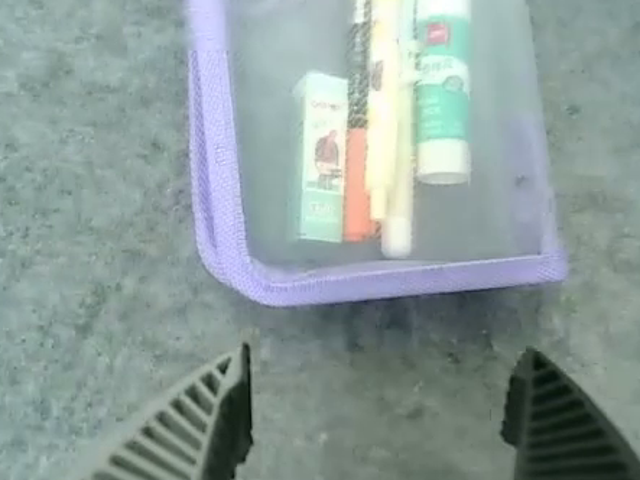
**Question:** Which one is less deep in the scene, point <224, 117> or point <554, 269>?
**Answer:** Point <224, 117>.

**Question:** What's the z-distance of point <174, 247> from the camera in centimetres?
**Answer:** 22.8 cm.

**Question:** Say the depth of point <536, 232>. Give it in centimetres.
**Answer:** 26.1 cm.

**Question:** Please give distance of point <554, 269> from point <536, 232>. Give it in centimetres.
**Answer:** 1.8 cm.

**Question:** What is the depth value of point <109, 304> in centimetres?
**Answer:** 22.0 cm.

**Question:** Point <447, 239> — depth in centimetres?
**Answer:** 25.2 cm.

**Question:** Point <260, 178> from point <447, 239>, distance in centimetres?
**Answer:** 7.5 cm.

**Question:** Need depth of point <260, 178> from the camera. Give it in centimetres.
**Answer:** 23.8 cm.

